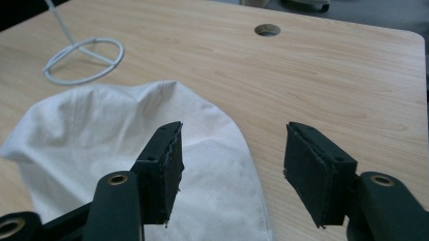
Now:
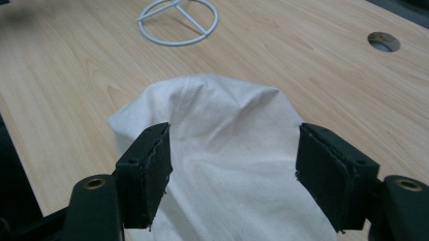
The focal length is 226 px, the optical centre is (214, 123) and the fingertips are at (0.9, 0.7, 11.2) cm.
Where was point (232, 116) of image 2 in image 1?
[132, 112]
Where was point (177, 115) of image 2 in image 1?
[74, 124]
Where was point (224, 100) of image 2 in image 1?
[119, 99]
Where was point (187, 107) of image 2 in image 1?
[83, 114]
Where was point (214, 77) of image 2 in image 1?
[109, 84]
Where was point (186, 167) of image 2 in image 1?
[97, 172]
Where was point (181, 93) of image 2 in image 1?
[71, 102]
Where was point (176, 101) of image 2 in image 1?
[67, 111]
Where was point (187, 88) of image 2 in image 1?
[76, 96]
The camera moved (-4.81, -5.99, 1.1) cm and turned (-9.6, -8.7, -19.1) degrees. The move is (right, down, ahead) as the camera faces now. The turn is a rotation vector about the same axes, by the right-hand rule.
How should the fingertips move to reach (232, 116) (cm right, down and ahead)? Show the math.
In image 1: (132, 112)
Lens distortion: small
With the camera's turn undone = (132, 112) rotated by (9.6, 8.7, 19.1) degrees = (181, 55)
Shift in y = 55 − 116 = -61 px
Pixels from centre = 55 − 123 = -68 px
Depth = (focal length × move down − pixels from centre × move ahead) / shift = (226 × (-5.99) − (-68) × 1.1) / (-61) = (-1353.74 − (-74.8)) / (-61) = -1278.94 / (-61) = 21.0 cm
Right of the camera = (x − centre x) × depth / focal length = (232 − 214) × 21.0 / 226 = 1.7 cm
Down from the camera = (y − centre y) × depth / focal length = (116 − 123) × 21.0 / 226 = -0.7 cm
Offset = (right, down, depth) − fingertips = (1.7, -0.7, 21.0) − (0.9, 0.7, 11.2) = (0.8, -1.4, 9.8) cm
Would closing now pinch that exact spot? no
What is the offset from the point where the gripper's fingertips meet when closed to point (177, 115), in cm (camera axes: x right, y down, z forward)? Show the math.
In image 1: (74, 124)
Lens distortion: small
With the camera's turn undone = (74, 124) rotated by (9.6, 8.7, 19.1) degrees = (127, 49)
Shift in y = 49 − 115 = -66 px
Pixels from centre = 49 − 123 = -74 px
Depth = (focal length × move down − pixels from centre × move ahead) / shift = (226 × (-5.99) − (-74) × 1.1) / (-66) = (-1353.74 − (-81.4)) / (-66) = -1272.34 / (-66) = 19.3 cm
Right of the camera = (x − centre x) × depth / focal length = (177 − 214) × 19.3 / 226 = -3.2 cm
Down from the camera = (y − centre y) × depth / focal length = (115 − 123) × 19.3 / 226 = -0.7 cm
Offset = (right, down, depth) − fingertips = (-3.2, -0.7, 19.3) − (0.9, 0.7, 11.2) = (-4.1, -1.4, 8.1) cm
Would closing now pinch that exact spot? no
